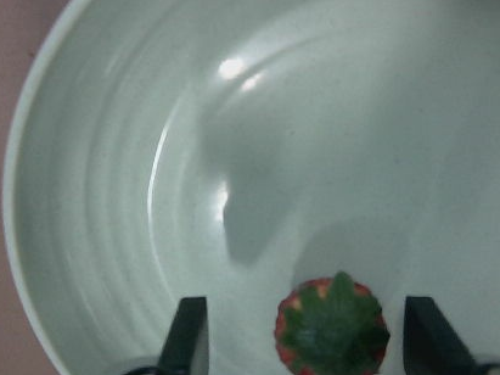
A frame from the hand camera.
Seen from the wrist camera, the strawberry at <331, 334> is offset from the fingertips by 0.006 metres right.
